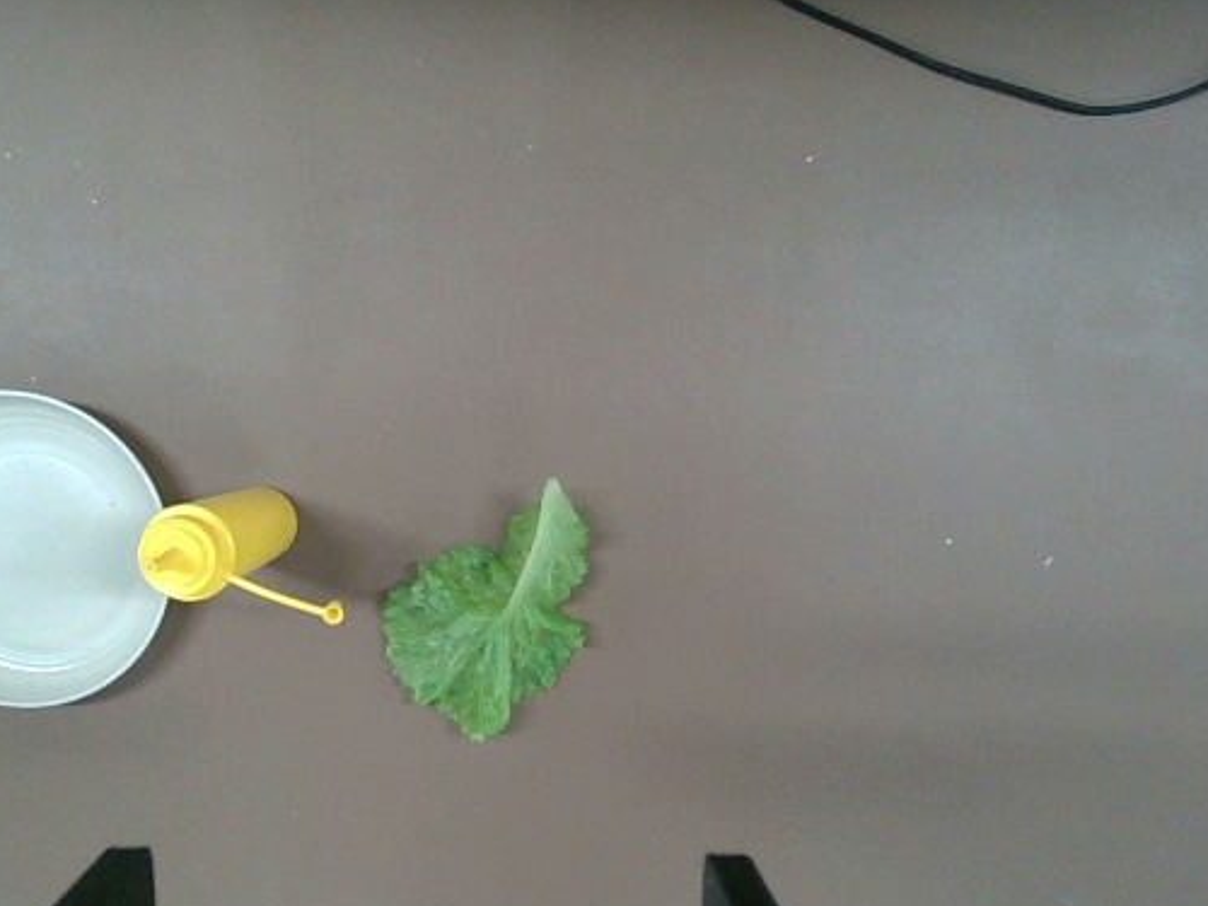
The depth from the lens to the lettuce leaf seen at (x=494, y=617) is 22.8 in.
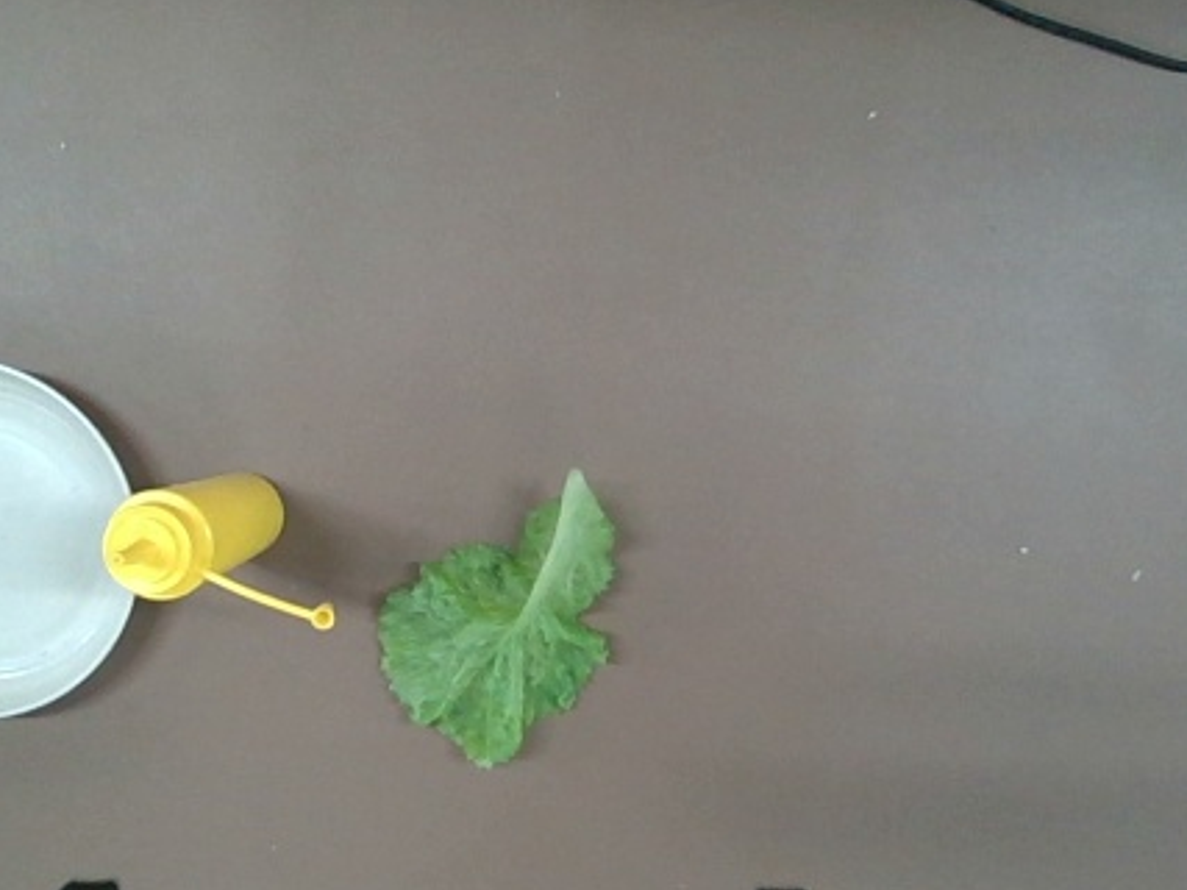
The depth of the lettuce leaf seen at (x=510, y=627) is 23.1 in.
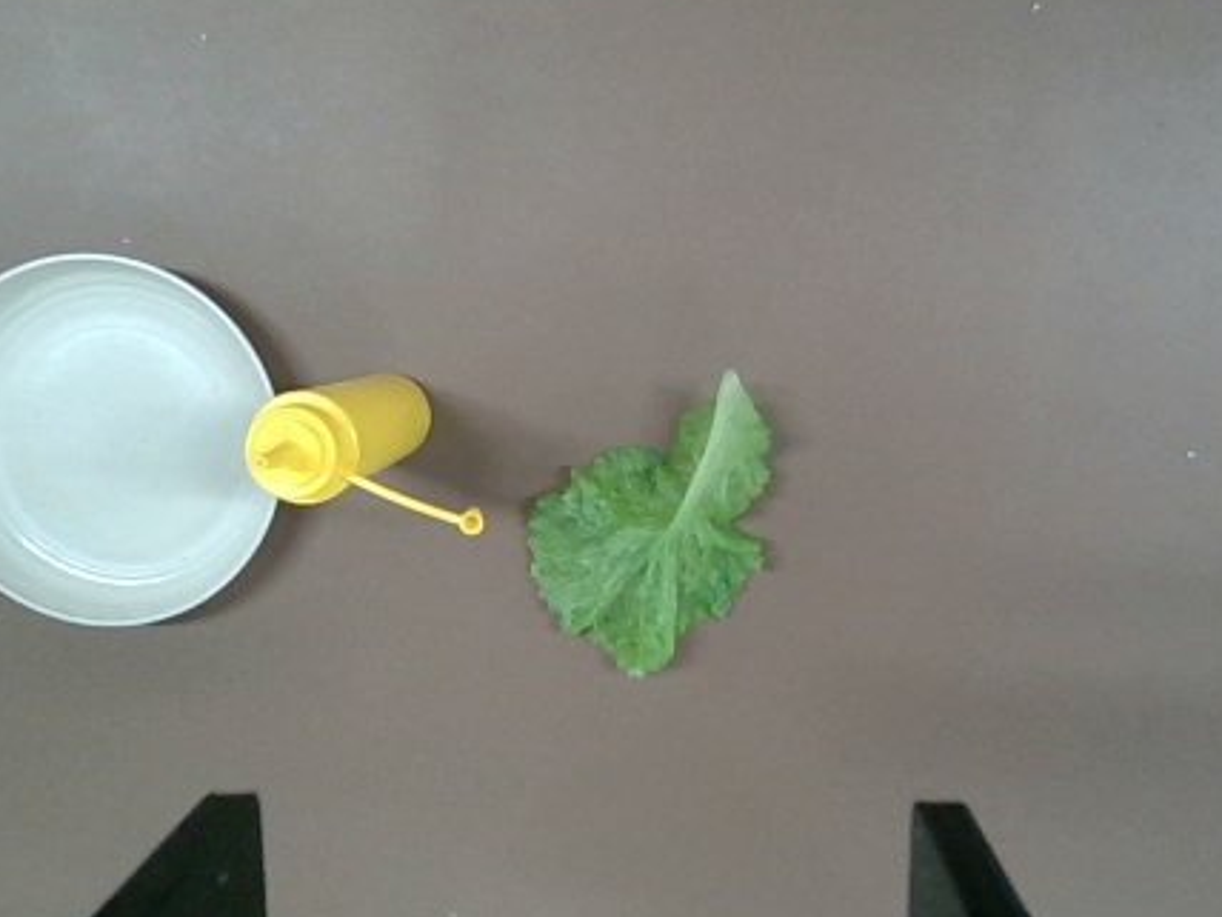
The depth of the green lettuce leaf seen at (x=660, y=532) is 23.1 in.
